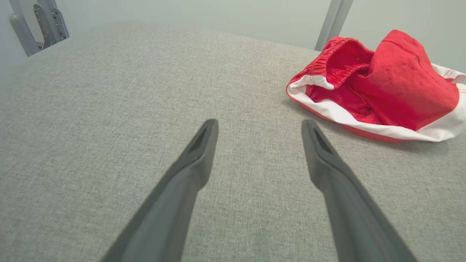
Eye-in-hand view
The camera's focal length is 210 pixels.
[request] To grasp the garment, what opening width is needed (inches)?
[reply] about 4.6 inches
[request] Give the depth of the garment relative to the camera. (Unit: inches)
[reply] about 8.7 inches
[request] What's the biggest dimension of the garment (inches)?
[reply] about 6.5 inches
